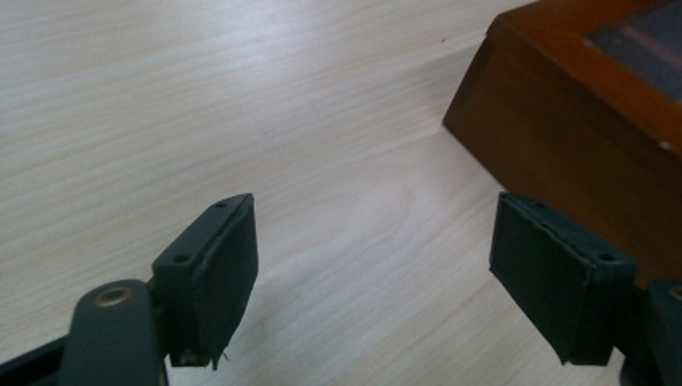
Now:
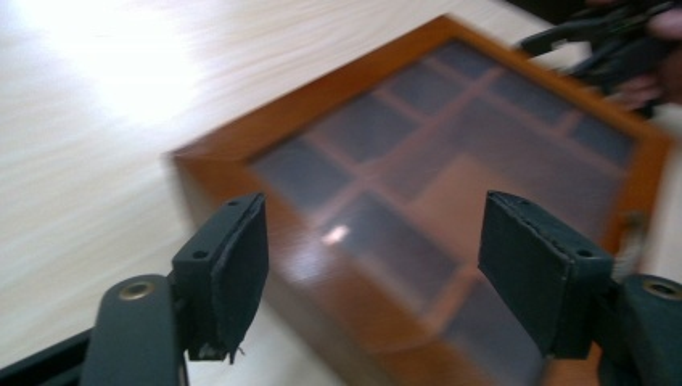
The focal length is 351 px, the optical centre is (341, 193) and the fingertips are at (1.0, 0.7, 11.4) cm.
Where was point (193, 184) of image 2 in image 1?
[531, 51]
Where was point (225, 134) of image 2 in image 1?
[563, 5]
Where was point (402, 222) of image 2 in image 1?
out of view
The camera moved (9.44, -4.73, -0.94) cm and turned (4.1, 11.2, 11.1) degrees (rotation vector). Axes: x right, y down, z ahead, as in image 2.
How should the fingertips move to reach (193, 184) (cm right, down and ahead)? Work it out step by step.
Match in image 1: (531, 51)
Lens distortion: small
Without the rotation = (531, 51) rotated by (-4.1, -11.2, -11.1) degrees = (422, 64)
Parallax in x = 422 - 193 = 229 px
Pixels from centre = 422 - 341 = 81 px
Depth = (focal length · move right - pixels from centre · move ahead) / parallax = (351 · 9.44 - 81 · (-0.94)) / 229 = (3313.44 - (-76.14)) / 229 = 3389.58 / 229 = 14.8 cm
Right of the camera = (x - centre x) · depth / focal length = (193 - 341) · 14.8 / 351 = -6.2 cm
Down from the camera = (y - centre y) · depth / focal length = (184 - 193) · 14.8 / 351 = -0.4 cm
Offset = (right, down, depth) - fingertips = (-6.2, -0.4, 14.8) - (1.0, 0.7, 11.4) = (-7.2, -1.1, 3.4) cm
Between the fingers? no
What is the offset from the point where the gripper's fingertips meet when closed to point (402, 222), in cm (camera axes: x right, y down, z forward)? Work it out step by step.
Match in image 1: out of view, so can't triangulate
Estimated depth ≈ 16.7 cm
Right of the camera = (x - centre x) · depth / focal length = (402 - 341) · 16.7 / 351 = 2.9 cm
Down from the camera = (y - centre y) · depth / focal length = (222 - 193) · 16.7 / 351 = 1.4 cm
Offset = (right, down, depth) - fingertips = (2.9, 1.4, 16.7) - (1.0, 0.7, 11.4) = (1.9, 0.7, 5.3) cm
Between the fingers? no
